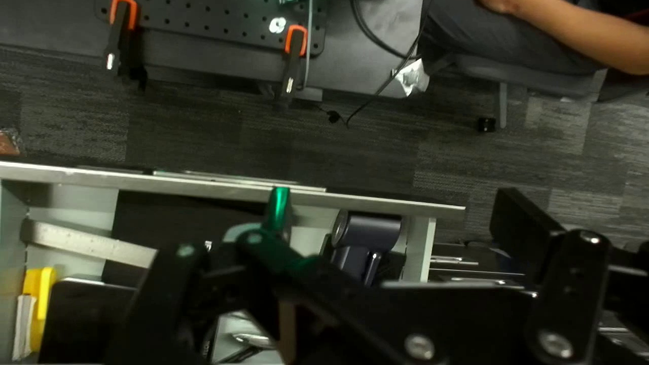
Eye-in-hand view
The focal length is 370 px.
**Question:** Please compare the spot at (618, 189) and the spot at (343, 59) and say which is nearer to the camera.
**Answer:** The spot at (343, 59).

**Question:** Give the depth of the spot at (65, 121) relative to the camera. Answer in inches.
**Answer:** 46.4 inches.

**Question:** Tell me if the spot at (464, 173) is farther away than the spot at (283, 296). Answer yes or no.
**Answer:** Yes.

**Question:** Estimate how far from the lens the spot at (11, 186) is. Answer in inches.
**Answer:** 16.2 inches.

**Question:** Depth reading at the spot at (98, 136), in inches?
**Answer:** 47.0 inches.

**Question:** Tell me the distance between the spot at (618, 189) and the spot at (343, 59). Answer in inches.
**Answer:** 63.7 inches.

